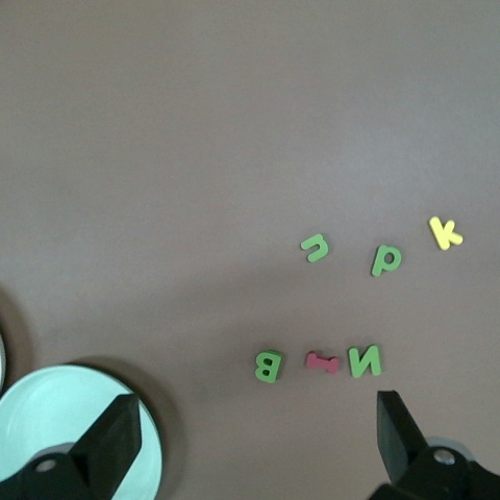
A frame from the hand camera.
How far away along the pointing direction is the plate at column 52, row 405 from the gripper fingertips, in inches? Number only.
11
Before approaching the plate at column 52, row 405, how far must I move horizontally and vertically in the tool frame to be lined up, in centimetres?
25 to the left, then 15 down
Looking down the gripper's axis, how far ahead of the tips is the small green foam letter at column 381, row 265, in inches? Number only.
10
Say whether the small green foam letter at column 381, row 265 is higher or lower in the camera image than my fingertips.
higher
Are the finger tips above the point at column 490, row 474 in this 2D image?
yes
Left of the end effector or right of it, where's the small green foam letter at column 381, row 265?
right
